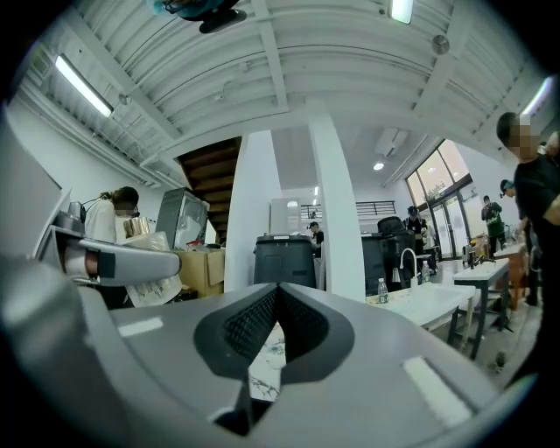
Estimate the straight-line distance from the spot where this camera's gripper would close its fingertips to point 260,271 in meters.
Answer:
1.111

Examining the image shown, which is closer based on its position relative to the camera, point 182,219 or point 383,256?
point 383,256

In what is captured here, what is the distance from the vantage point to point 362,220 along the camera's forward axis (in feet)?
18.903

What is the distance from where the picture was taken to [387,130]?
344.2 centimetres

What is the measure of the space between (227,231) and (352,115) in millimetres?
1904

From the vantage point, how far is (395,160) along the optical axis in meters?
4.503

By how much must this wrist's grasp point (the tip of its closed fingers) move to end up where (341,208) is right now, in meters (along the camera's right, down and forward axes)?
(0.415, -0.122, 0.733)

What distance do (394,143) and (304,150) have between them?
368.2 cm

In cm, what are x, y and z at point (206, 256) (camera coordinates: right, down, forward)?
(-57.6, 29.2, 92.6)

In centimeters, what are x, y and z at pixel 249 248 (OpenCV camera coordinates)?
(-34.4, 33.4, 143.9)

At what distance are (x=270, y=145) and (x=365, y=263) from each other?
2.948m

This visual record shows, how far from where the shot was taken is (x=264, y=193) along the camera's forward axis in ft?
7.145

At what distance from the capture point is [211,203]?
8.643 ft

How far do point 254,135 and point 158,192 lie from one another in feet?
9.161

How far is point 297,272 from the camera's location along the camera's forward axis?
1.073 meters

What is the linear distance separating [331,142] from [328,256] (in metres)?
0.936

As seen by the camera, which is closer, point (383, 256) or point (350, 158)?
point (383, 256)

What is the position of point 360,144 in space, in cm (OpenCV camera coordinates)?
(306.7, -287.2, 428.4)

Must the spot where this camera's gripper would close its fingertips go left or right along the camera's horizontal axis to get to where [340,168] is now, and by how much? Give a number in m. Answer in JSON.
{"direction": "right", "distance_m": 0.464}

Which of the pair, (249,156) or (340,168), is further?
(249,156)

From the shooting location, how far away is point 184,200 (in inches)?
60.15

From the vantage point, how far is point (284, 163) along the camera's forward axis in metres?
5.970

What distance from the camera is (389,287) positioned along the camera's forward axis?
112.2cm

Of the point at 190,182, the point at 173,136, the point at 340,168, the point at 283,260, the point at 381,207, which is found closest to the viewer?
the point at 340,168

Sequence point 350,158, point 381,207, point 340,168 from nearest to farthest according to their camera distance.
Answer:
point 340,168, point 350,158, point 381,207

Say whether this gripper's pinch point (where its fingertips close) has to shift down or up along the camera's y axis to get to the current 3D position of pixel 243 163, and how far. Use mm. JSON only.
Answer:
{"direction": "up", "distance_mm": 687}

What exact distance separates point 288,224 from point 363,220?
5.193 m
